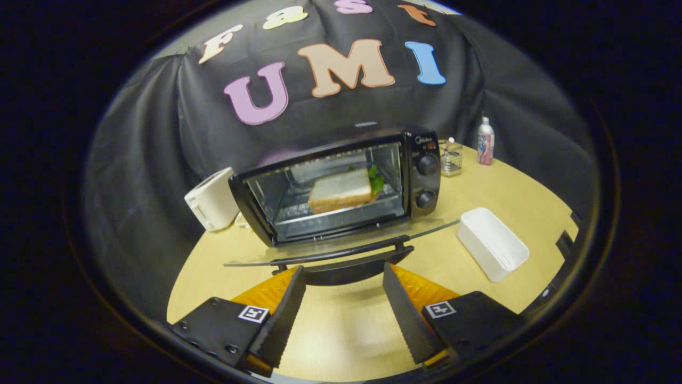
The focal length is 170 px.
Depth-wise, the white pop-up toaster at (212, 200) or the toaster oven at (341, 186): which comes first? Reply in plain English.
Comparing the white pop-up toaster at (212, 200) with the toaster oven at (341, 186), the nearer to the camera is the toaster oven.
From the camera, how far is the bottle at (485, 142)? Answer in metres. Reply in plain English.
The bottle at (485, 142) has a depth from the camera of 0.415 m.
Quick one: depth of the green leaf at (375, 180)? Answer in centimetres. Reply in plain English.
From the lens, the green leaf at (375, 180) is about 32.2 cm away.
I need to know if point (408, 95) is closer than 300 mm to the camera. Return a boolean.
False
